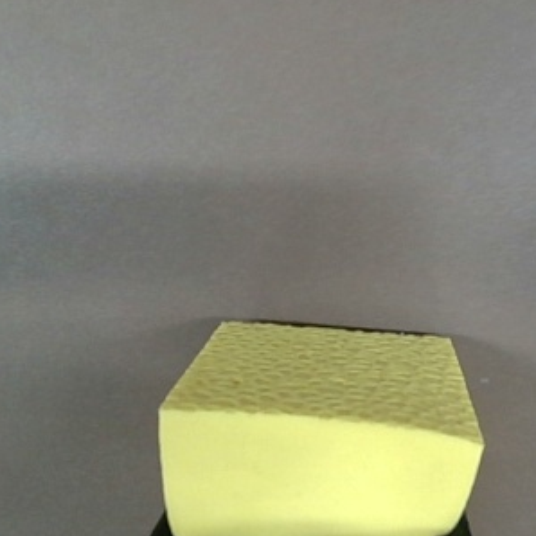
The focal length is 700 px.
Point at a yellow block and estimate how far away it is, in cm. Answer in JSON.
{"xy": [324, 446], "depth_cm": 12.7}
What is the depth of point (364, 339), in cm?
18.2
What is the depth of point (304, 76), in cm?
18.7
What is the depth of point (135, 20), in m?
0.188
